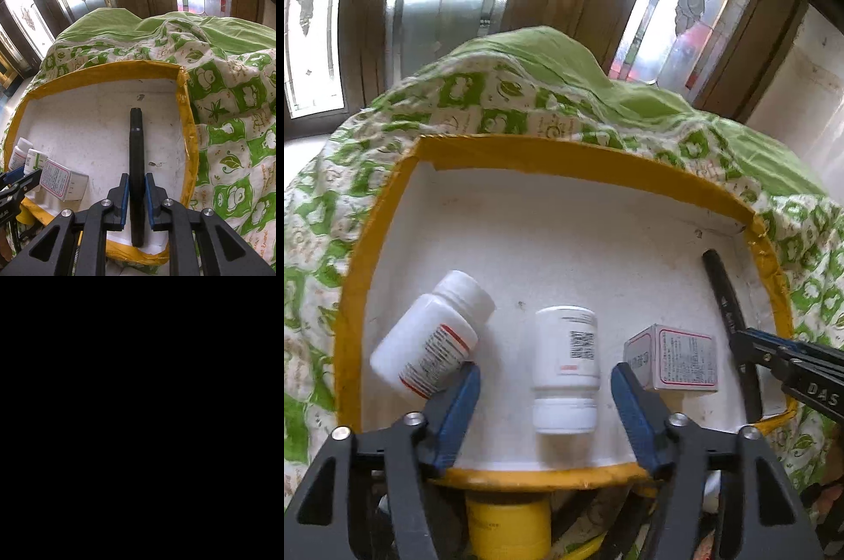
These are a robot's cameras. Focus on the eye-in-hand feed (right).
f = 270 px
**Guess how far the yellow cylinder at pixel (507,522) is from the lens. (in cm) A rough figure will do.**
About 7 centimeters.

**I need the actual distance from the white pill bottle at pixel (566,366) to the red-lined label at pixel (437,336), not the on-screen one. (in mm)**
About 55 millimeters.

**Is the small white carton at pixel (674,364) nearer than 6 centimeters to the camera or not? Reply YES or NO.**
NO.

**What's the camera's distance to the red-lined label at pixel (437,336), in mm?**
About 96 millimeters.

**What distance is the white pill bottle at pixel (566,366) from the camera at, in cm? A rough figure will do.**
About 11 centimeters.

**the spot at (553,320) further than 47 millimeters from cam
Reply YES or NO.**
YES.

